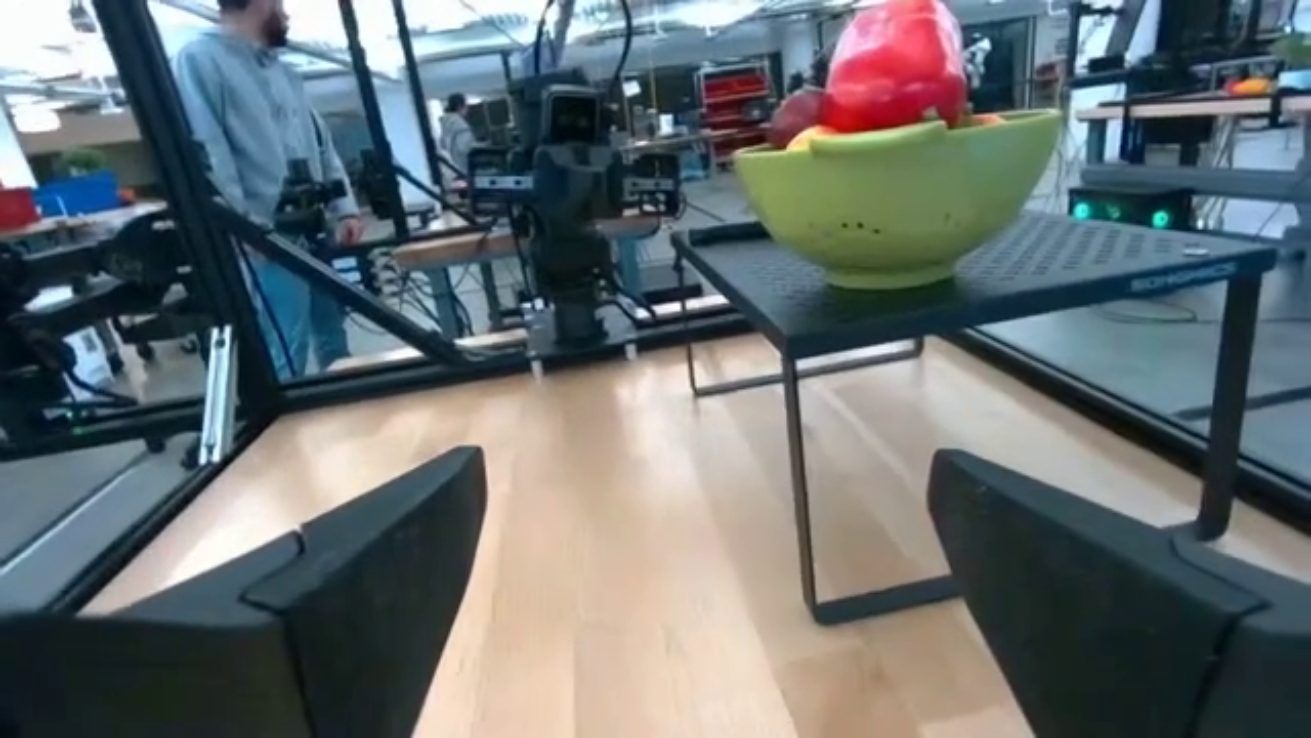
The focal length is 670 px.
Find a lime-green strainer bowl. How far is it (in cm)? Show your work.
Location: (885, 201)
Endpoints: (764, 224), (1031, 190)
Apparent size = √((1031 − 764)² + (224 − 190)²) = 269 px
True size ≈ 11.6 cm
Depth = focal length × true size / apparent size = 670 × 11.6 / 269 = 28.9 cm
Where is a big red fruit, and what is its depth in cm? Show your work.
Location: (894, 89)
Endpoints: (831, 69), (962, 60)
Apparent size = √((962 − 831)² + (69 − 60)²) = 131 px
True size ≈ 5.2 cm
Depth = focal length × true size / apparent size = 670 × 5.2 / 131 = 26.6 cm
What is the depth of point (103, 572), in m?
0.471
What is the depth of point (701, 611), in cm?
35.3
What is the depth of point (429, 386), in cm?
75.1
